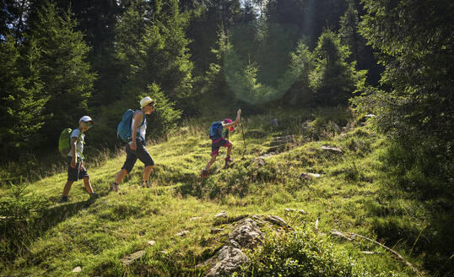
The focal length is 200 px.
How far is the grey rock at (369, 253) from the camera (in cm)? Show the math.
Edge pixels: (360, 252), (380, 253)
Physical size ≈ 33.7 cm
Size in pixels = sqrt((380 - 360)^2 + (253 - 252)^2) = 20 px
Distance = focal length * physical size / size in pixels = 200 * 33.7 / 20 = 337.0 cm
